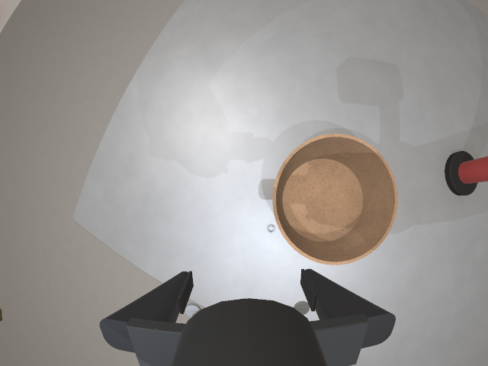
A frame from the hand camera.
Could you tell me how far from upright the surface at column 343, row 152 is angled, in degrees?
Around 7°.
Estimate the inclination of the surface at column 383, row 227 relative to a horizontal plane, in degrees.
Around 88°.
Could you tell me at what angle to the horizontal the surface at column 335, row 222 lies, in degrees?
Around 0°.
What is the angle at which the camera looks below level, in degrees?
Around 81°.
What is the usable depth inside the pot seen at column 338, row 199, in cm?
Around 10.7 centimeters.
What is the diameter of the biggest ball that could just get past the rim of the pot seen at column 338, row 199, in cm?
Around 16.5 centimeters.
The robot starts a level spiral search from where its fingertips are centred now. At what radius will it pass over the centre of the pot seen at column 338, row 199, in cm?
Around 10.8 centimeters.
